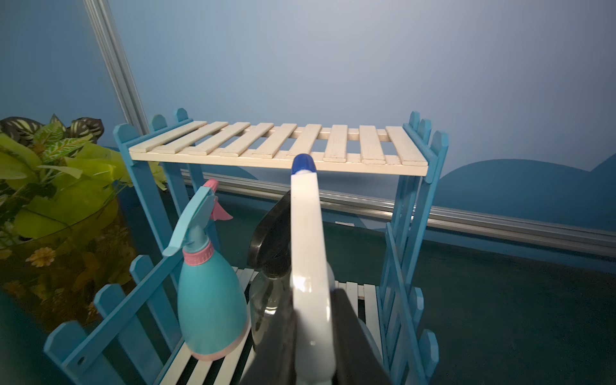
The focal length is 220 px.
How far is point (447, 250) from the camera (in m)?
0.47
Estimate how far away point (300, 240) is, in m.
0.10
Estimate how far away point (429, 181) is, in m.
0.18
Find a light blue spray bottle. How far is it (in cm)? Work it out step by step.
Position in the image: (212, 310)
Edges: (190, 200), (219, 358)
Span in pixels = sqrt((219 - 190)^2 + (358 - 200)^2) = 161 px
True span ≈ 20.6 cm
Depth = focal length * true span / span in pixels = 220 * 20.6 / 161 = 28.1 cm
